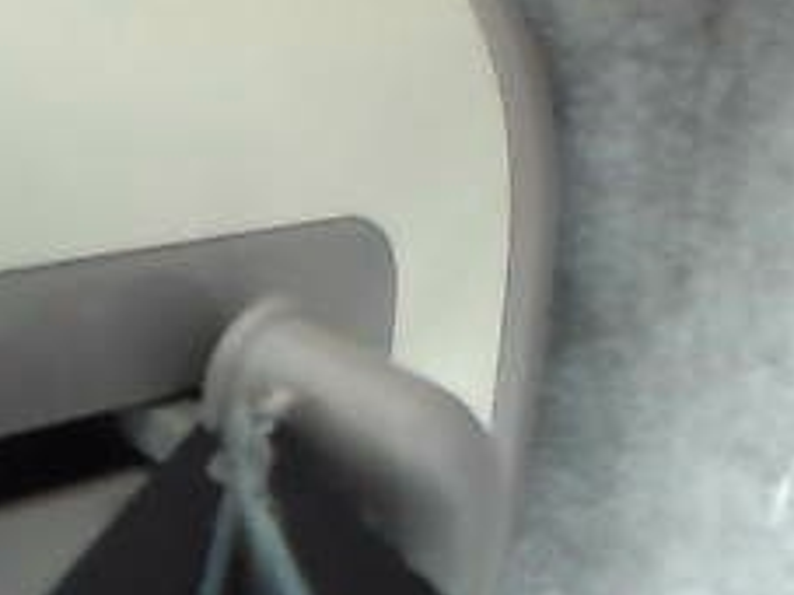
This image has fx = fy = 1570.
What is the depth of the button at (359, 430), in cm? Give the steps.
Actual size ≈ 3.1 cm
Edges: (222, 333), (508, 535)
Size in pixels = √((508 - 222)² + (535 - 333)²) = 350 px
Depth = focal length · actual size / size in pixels = 1570 · 3.1 / 350 = 13.9 cm
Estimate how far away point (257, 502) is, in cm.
11.3
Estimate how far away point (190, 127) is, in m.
0.139
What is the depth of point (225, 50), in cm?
14.5
